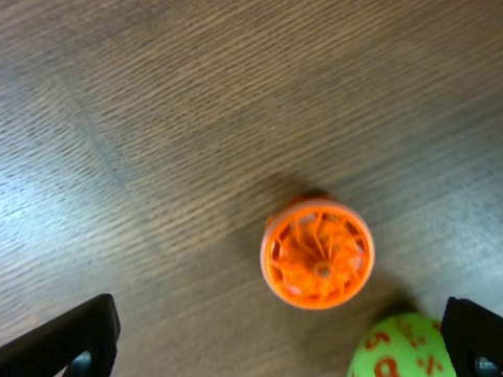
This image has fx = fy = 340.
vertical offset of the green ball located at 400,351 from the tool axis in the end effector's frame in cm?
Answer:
Down by 5.3 cm
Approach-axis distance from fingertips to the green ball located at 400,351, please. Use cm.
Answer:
3.1 cm
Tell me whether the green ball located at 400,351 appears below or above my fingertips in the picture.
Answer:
Below
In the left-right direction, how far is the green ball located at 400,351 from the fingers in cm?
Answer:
Right by 4.8 cm
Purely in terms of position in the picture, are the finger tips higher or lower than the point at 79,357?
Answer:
Higher
